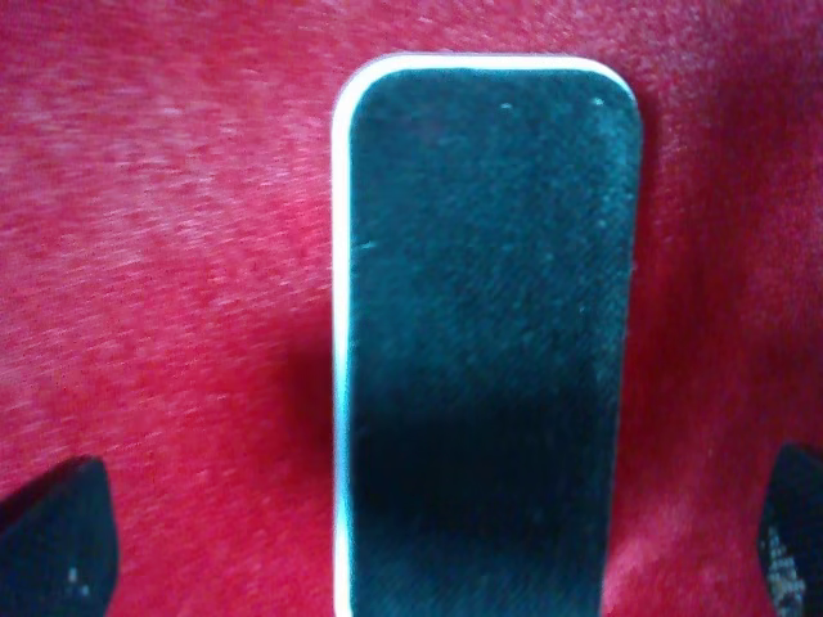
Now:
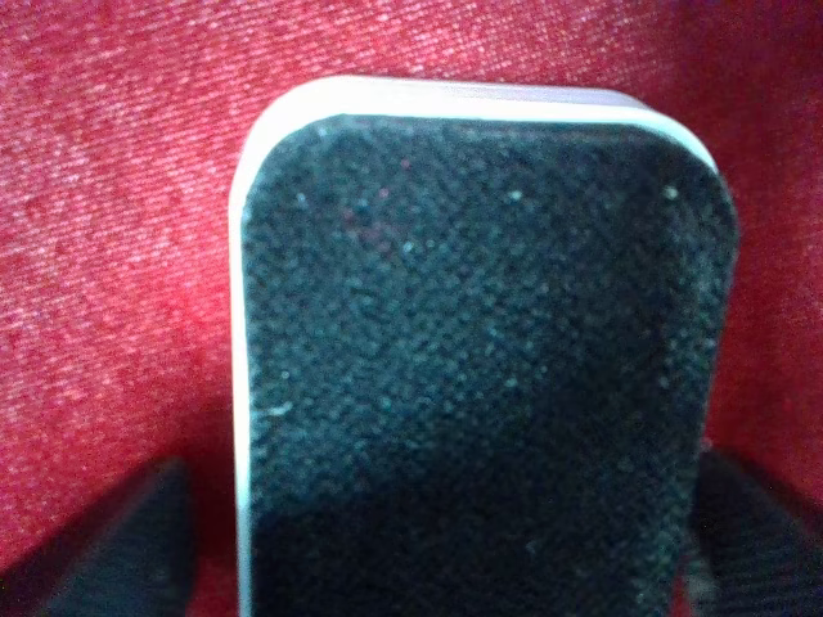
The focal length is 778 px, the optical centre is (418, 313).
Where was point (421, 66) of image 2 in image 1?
[447, 48]
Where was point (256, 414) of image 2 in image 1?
[354, 249]
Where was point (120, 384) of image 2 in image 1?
[251, 272]
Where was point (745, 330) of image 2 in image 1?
[679, 224]
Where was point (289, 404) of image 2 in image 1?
[374, 242]
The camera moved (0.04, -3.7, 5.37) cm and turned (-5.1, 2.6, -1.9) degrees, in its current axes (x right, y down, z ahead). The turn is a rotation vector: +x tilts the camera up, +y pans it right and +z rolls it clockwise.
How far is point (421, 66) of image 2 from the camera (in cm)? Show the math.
In image 1: (447, 48)
Lens distortion: small
With the camera's turn undone = (447, 48) rotated by (5.1, -2.6, 1.9) degrees = (422, -31)
Parallax in y = -31 − 66 = -97 px
Pixels from centre = -31 − 313 = -344 px
Depth = (focal length × move down − pixels from centre × move ahead) / parallax = (778 × (-3.7) − (-344) × 5.37) / (-97) = (-2878.6 − (-1847.28)) / (-97) = -1031.32 / (-97) = 10.6 cm
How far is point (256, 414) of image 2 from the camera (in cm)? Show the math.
In image 1: (354, 249)
Lens distortion: small
With the camera's turn undone = (354, 249) rotated by (5.1, -2.6, 1.9) degrees = (321, 175)
Parallax in y = 175 − 414 = -239 px
Pixels from centre = 175 − 313 = -138 px
Depth = (focal length × move down − pixels from centre × move ahead) / parallax = (778 × (-3.7) − (-138) × 5.37) / (-239) = (-2878.6 − (-741.06)) / (-239) = -2137.54 / (-239) = 8.9 cm
